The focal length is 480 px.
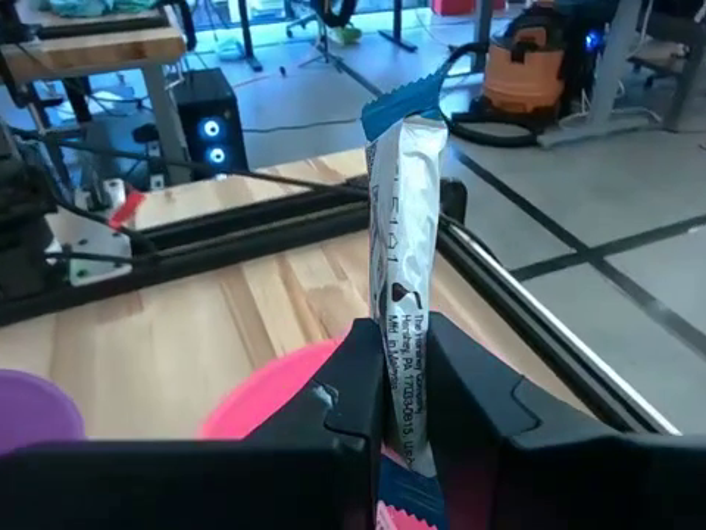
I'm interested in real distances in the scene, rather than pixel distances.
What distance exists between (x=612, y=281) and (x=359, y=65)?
103.06 inches

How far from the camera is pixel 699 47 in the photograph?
2.48 meters

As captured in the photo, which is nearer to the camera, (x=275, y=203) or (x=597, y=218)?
(x=275, y=203)

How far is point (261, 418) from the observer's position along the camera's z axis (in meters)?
0.22

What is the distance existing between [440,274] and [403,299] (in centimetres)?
36.1

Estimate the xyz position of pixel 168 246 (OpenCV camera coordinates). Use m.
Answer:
(-0.184, -0.018, 0.482)

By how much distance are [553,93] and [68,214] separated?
2.75 metres

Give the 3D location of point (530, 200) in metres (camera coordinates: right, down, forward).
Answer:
(0.807, -0.291, 2.151)

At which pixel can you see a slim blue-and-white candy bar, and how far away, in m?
[408,251], 0.096 m

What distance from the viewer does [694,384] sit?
1.37 m

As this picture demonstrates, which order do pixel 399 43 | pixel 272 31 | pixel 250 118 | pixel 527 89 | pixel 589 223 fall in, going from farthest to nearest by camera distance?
pixel 272 31 → pixel 399 43 → pixel 250 118 → pixel 527 89 → pixel 589 223

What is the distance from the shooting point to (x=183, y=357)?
38.1cm

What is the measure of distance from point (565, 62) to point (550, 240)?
1.33 meters

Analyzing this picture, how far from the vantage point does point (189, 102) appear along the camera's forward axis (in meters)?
1.78

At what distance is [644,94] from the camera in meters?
2.94

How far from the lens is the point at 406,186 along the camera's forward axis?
0.322 feet

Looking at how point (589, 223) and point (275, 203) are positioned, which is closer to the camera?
point (275, 203)

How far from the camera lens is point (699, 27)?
95.95 inches
